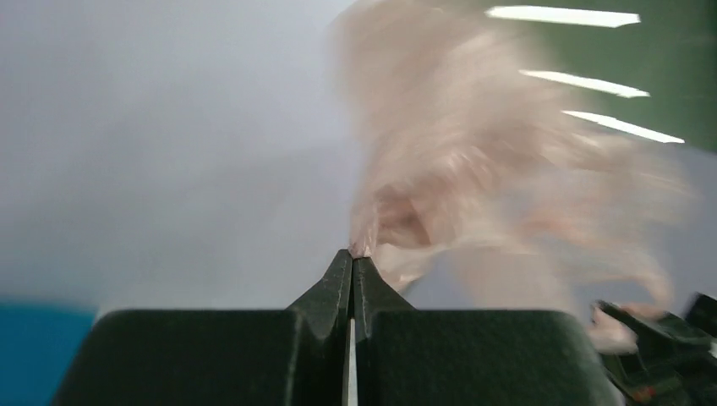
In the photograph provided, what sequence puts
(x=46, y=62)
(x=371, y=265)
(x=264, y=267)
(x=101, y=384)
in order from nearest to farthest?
(x=101, y=384) → (x=371, y=265) → (x=46, y=62) → (x=264, y=267)

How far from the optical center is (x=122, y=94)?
60.0 cm

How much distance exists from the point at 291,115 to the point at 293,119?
0.011 meters

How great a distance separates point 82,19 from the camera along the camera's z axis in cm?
53.3

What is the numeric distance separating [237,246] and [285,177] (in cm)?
19.9

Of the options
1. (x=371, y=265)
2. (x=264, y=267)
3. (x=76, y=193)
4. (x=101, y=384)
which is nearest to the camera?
(x=101, y=384)

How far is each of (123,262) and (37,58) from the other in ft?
1.270

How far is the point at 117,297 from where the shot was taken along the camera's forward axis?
75.7 cm

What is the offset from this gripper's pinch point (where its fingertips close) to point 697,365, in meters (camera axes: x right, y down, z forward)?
(0.335, 0.138, 0.207)

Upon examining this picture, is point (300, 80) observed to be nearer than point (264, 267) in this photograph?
Yes

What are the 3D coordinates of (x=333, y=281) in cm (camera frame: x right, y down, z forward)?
(-0.8, 2.1, 10.5)

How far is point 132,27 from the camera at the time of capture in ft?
1.858

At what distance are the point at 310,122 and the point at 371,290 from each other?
2.402 feet

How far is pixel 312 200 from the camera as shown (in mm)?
888

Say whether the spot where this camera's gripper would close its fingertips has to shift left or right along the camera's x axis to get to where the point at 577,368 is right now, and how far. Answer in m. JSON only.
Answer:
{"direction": "right", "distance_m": 0.021}

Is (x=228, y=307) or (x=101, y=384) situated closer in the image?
(x=101, y=384)

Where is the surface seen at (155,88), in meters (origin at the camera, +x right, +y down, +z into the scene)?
(-0.353, -0.204, 0.619)

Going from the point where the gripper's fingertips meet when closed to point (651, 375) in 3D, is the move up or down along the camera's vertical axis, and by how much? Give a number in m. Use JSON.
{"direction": "down", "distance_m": 0.148}

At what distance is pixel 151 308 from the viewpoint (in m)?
0.809

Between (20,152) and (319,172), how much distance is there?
1.733ft

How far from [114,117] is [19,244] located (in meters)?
0.281

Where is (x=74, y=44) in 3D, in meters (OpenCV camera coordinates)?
(-0.431, -0.245, 0.542)

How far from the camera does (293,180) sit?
0.836 metres

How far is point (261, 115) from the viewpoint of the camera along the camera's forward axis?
2.400 feet

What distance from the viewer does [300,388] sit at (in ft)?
0.131

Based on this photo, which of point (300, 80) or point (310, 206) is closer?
point (300, 80)

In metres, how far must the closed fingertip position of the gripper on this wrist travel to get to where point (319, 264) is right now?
0.867
